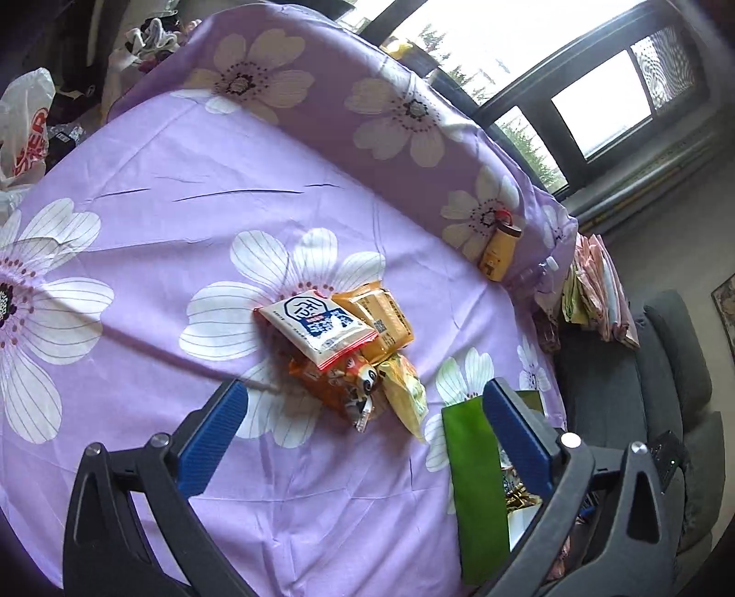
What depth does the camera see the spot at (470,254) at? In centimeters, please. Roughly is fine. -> 62 centimeters
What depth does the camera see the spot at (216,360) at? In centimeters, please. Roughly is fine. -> 20 centimeters
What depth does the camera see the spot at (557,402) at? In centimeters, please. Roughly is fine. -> 62 centimeters
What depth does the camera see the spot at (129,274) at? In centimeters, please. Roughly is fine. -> 17 centimeters
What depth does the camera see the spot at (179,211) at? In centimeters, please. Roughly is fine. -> 22 centimeters
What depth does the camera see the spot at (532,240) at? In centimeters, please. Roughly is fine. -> 61 centimeters
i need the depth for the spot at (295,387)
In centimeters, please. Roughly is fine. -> 24 centimeters
